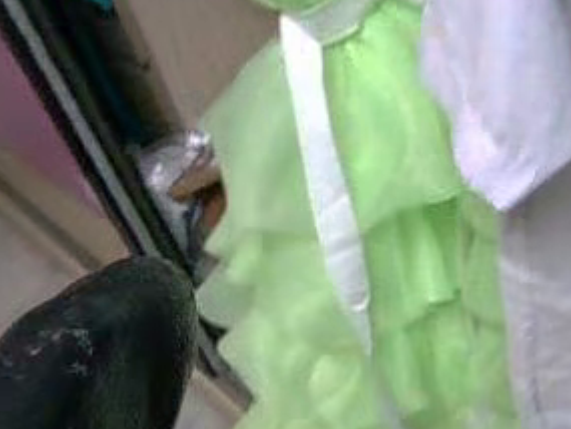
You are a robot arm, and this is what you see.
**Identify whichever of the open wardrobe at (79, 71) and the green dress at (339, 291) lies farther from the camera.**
open wardrobe

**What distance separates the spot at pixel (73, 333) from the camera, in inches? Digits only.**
2.9

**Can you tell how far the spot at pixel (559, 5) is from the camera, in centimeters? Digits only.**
31.8

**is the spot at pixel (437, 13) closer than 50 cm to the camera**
yes

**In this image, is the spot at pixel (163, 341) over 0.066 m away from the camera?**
yes

